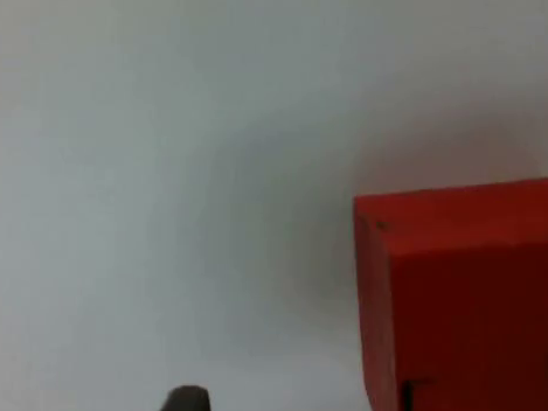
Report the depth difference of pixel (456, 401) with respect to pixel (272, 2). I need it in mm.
-37

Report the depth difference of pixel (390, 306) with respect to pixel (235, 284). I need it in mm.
-52

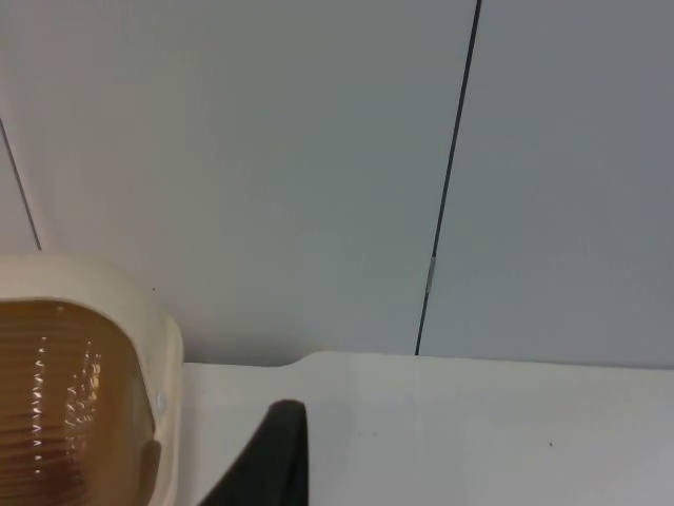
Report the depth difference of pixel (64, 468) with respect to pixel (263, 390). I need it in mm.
-303

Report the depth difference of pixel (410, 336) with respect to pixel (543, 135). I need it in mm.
175

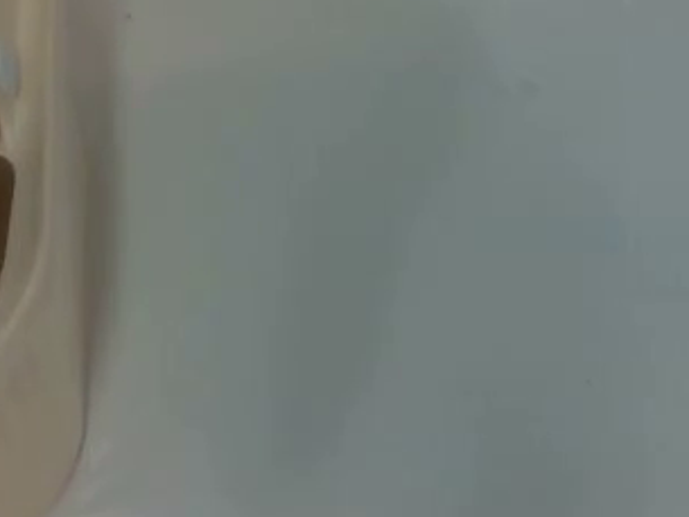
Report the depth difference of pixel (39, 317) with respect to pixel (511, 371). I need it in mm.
-108

